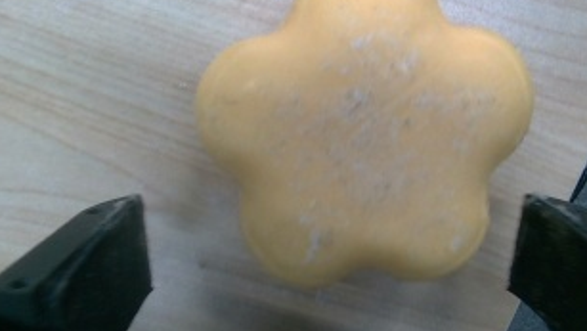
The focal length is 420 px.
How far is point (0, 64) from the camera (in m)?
0.100
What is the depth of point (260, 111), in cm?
6.7
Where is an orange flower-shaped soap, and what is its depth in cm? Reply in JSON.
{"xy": [366, 131], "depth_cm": 6.6}
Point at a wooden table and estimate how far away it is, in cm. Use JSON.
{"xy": [18, 94], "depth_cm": 10.2}
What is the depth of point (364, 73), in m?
0.064
